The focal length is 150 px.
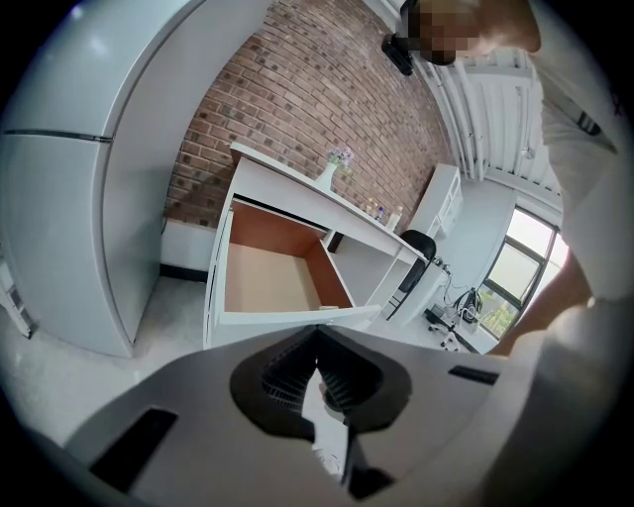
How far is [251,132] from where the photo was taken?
1.994ft

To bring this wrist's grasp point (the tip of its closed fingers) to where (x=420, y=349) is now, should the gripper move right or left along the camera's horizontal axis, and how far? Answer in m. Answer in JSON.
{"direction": "right", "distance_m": 0.045}

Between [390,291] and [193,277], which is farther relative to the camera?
[390,291]

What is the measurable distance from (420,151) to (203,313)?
230.4cm

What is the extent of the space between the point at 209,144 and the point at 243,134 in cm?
17.5

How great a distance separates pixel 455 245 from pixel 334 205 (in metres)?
2.844

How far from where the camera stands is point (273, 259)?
445 millimetres

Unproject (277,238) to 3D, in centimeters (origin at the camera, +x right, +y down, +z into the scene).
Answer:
(-11.3, -4.8, 42.7)

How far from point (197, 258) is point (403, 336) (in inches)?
74.99

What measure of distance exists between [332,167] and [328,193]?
0.530 meters

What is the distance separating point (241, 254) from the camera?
0.384 m

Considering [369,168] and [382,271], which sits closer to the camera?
[382,271]

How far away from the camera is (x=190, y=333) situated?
0.513m

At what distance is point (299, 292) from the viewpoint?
0.420 m

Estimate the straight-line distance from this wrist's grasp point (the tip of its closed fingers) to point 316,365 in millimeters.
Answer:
34

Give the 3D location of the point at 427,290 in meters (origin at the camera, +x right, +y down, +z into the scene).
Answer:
(1.156, 0.379, 1.347)

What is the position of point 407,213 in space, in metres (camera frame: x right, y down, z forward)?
(1.102, -0.502, 1.635)

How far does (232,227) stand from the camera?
35.0 cm

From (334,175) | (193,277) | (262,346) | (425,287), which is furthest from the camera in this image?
(425,287)

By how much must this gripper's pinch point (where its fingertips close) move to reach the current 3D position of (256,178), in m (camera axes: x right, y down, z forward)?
(-0.140, -0.218, 0.184)

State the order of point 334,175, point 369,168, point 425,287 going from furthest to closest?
point 425,287 → point 369,168 → point 334,175

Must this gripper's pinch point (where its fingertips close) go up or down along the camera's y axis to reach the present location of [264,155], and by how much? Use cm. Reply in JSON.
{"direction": "up", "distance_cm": 23.1}

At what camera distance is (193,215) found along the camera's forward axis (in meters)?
0.663

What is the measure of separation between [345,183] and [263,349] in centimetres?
114.4

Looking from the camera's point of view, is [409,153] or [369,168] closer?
[369,168]

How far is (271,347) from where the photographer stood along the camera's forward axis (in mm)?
72

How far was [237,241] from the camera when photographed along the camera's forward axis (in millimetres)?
389
